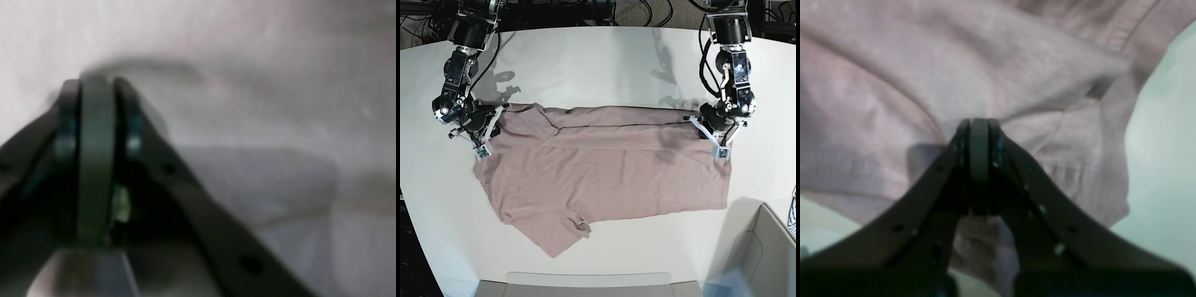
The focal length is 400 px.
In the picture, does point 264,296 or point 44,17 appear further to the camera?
point 44,17

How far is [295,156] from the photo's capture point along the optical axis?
0.449ft

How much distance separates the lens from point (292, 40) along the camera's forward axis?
14.3 cm

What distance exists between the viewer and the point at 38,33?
117mm

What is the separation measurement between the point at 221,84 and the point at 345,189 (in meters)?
0.05

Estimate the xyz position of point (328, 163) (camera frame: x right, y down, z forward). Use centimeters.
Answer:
(3.9, 0.4, 14.1)

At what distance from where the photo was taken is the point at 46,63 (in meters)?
0.12

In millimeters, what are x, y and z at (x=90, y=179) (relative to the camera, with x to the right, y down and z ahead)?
(-25, 7, 92)

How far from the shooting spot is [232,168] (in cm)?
13.1

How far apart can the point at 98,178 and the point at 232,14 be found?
7.4 cm

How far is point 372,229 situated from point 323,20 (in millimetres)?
71

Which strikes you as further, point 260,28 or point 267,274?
point 260,28

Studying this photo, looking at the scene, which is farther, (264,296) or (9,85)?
(9,85)

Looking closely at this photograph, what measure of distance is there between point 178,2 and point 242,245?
0.09m

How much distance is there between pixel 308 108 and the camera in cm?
14.3

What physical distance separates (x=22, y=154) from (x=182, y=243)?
0.04 m

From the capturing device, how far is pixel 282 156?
135mm

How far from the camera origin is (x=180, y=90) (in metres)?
0.13

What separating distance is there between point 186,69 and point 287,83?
34mm

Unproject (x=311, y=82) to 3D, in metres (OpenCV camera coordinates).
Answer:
(0.036, -0.022, 0.145)

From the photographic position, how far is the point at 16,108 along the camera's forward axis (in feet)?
0.38
